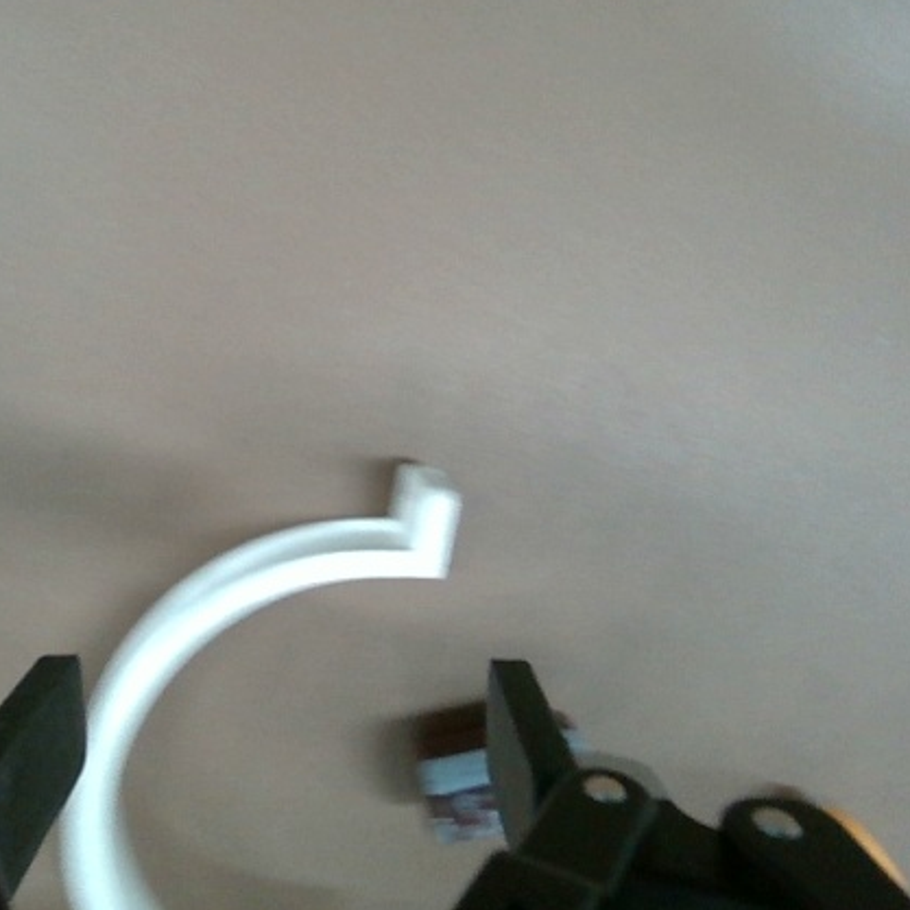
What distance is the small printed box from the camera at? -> 24.3 cm
